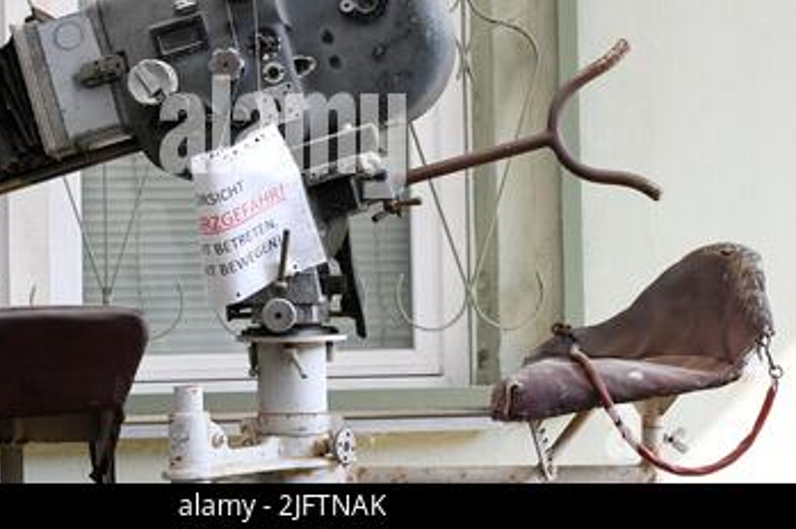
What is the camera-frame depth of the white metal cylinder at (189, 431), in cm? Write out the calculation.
Edges: (192, 384), (189, 478)
Physical size parallel to the image plane ≈ 11.7 cm
Apparent size = sqrt((192 - 189)^2 + (478 - 384)^2) = 94 px
Focal length ≈ 2770 px
Distance from the camera = focal length * physical size / apparent size = 2770 * 11.7 / 94 = 344.8 cm
